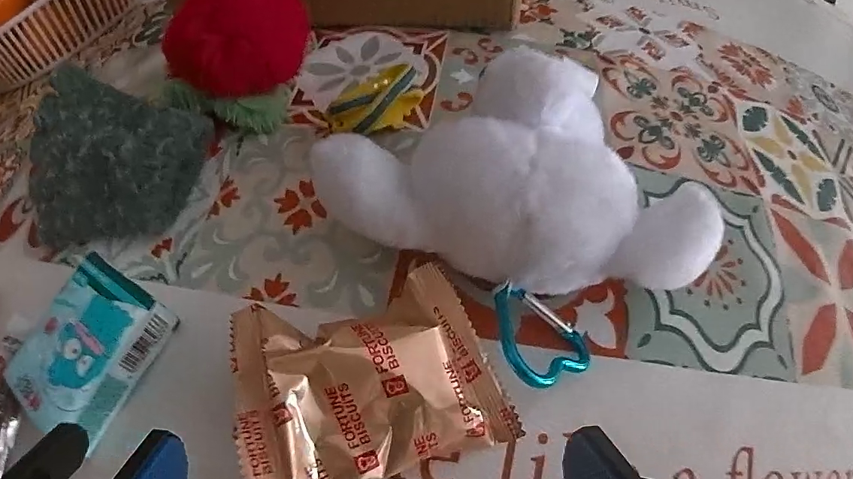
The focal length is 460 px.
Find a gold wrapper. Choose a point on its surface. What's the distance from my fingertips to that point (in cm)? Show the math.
Where the fingertips would meet: pixel (377, 426), depth ≈ 12.9 cm
Gold wrapper: pixel (343, 407), depth ≈ 12.9 cm
Ahead = object depth − fingertip depth = 12.9 − 12.9 = 0.0 cm
Right of the fingertips ≈ -1.0 cm
Down from the fingertips ≈ -0.6 cm
Distance = √(ahead² + right² + down²) = √(0.0² + (-1.0)² + (-0.6)²) = 1.2 cm
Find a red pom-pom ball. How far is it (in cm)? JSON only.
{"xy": [235, 37], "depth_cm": 18.8}
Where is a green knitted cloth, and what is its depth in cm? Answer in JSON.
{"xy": [118, 163], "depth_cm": 19.3}
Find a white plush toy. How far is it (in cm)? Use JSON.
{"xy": [515, 190], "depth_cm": 13.2}
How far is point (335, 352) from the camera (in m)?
0.130
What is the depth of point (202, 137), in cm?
20.5
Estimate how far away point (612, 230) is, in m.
0.133
